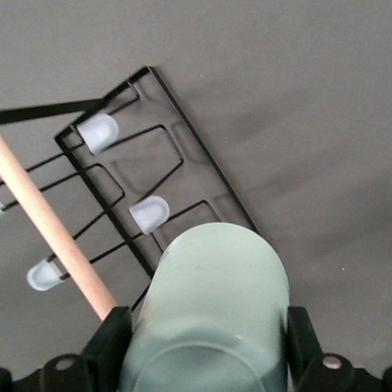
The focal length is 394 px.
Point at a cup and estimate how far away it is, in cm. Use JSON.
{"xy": [208, 337], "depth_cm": 12.2}
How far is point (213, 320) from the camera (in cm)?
12.4
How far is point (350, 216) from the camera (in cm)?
39.7
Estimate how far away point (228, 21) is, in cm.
36.7
